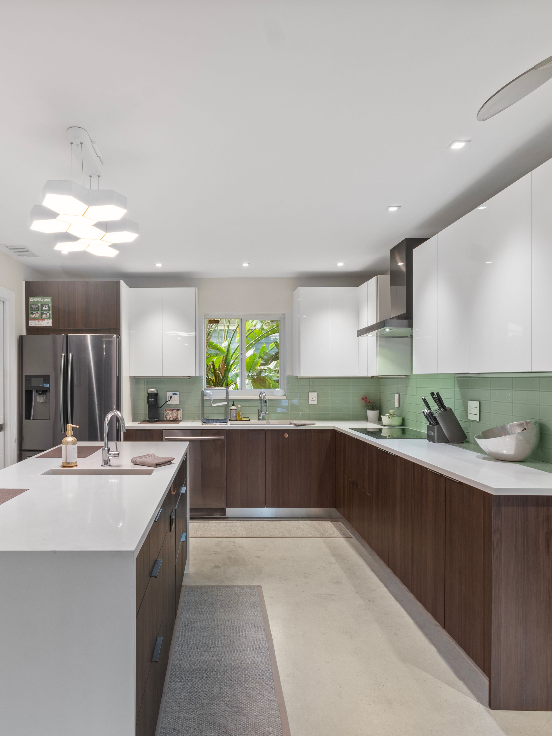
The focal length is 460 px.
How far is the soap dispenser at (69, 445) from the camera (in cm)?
237.0
